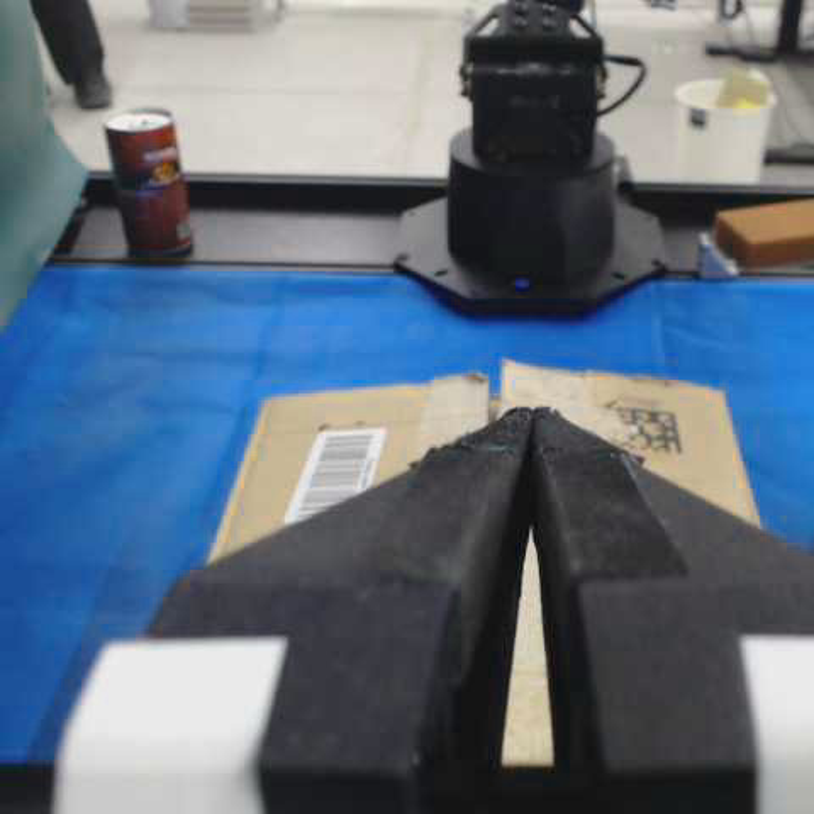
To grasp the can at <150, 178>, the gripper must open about five centimetres.
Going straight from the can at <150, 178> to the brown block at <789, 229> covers fifty-one centimetres.
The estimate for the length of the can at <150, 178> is twelve centimetres.
